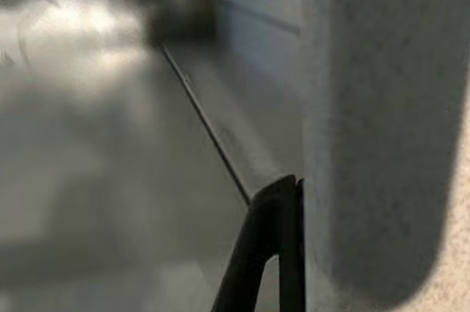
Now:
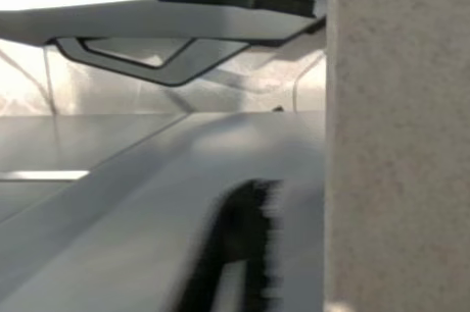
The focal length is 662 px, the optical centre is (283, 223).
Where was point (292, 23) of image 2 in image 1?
out of view
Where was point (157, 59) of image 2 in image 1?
out of view
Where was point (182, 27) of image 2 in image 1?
out of view
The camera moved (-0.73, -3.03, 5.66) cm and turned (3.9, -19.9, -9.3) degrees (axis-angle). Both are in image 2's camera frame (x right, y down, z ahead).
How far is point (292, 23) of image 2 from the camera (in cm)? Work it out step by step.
Match in image 1: out of view, so can't triangulate
Depth: about 62.3 cm
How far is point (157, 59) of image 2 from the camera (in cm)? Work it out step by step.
Match in image 1: out of view, so can't triangulate
Depth: about 67.7 cm
